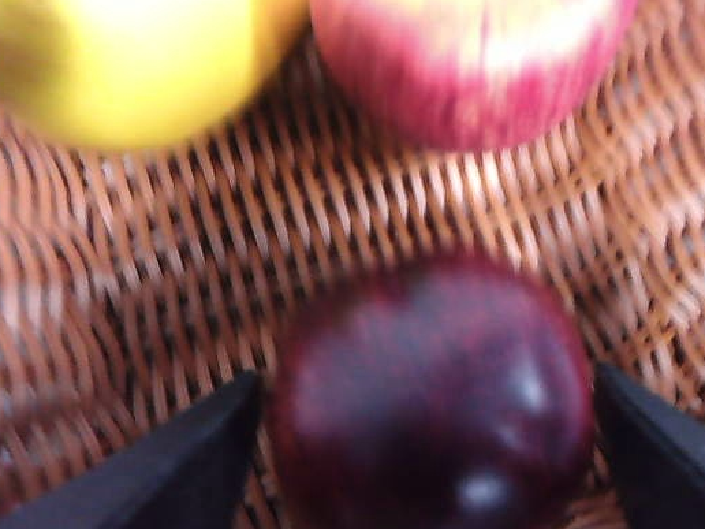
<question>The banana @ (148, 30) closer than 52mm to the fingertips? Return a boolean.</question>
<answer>False</answer>
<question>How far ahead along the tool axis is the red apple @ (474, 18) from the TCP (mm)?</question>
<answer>~11mm</answer>
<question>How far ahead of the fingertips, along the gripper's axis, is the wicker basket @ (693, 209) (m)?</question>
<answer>~0.036m</answer>
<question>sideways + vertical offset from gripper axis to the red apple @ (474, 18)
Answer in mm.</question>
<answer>7mm to the right and 69mm up</answer>
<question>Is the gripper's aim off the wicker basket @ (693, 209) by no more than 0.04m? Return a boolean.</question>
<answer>False</answer>
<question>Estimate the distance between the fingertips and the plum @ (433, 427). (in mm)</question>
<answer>~31mm</answer>
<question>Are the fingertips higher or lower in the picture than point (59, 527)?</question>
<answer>Higher</answer>
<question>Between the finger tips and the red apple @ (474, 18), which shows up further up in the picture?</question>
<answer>The red apple @ (474, 18)</answer>
